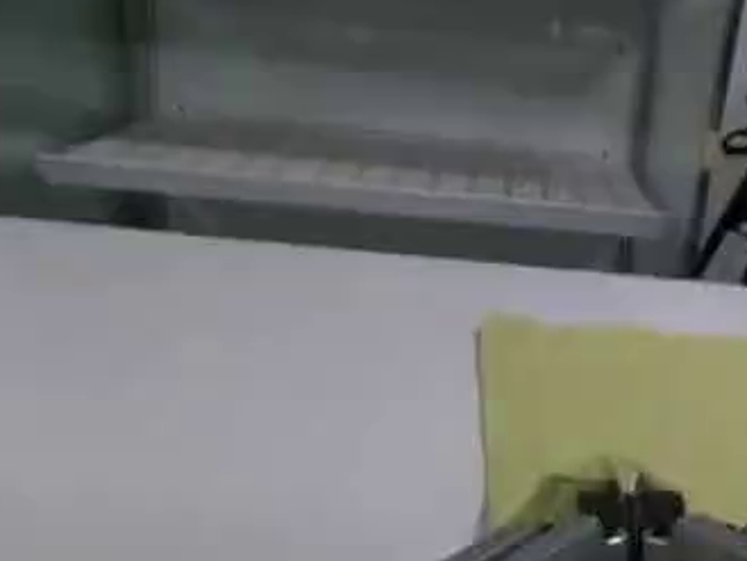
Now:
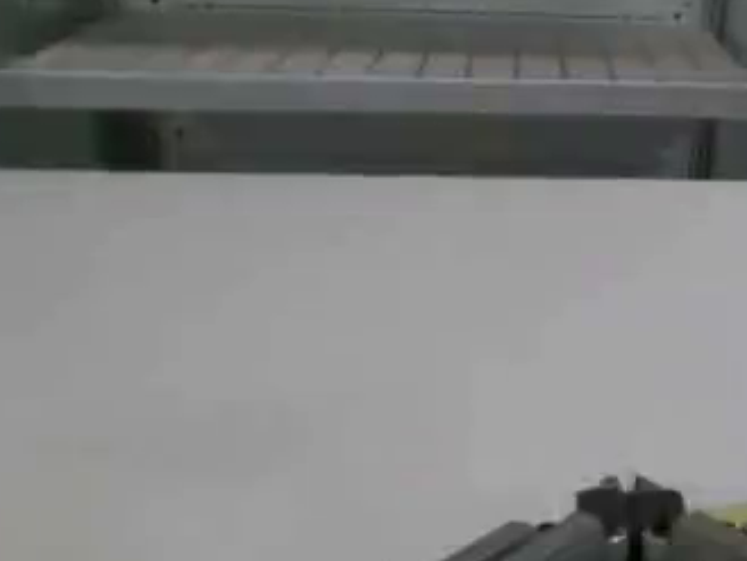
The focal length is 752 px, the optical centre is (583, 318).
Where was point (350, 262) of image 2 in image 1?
[350, 297]
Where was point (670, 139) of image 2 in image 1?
[596, 250]
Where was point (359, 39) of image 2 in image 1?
[349, 154]
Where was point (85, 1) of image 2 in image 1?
[127, 106]
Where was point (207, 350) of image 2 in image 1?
[268, 333]
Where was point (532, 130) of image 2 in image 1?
[483, 236]
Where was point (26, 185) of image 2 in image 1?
[134, 237]
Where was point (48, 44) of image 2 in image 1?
[96, 137]
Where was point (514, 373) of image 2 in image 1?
[443, 356]
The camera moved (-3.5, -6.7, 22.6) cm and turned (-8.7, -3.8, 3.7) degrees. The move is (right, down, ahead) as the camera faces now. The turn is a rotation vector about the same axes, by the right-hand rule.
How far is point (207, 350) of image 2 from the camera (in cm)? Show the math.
In image 1: (268, 333)
Lens distortion: small
Corrected for the turn = (268, 333) rotated by (8.7, 3.8, -3.7) degrees = (321, 238)
Disparity in x = 321 - 207 = 114 px
Pixels from centre = 321 - 583 = -262 px
Depth = (focal length × move right - pixels from centre × move ahead) / disparity = (752 × (-3.5) - (-262) × 22.6) / 114 = (-2632 - (-5921.2)) / 114 = 3289.2 / 114 = 28.9 cm
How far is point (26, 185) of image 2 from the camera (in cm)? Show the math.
In image 1: (134, 237)
Lens distortion: too large to triangulate
Estimated depth ≈ 41.2 cm
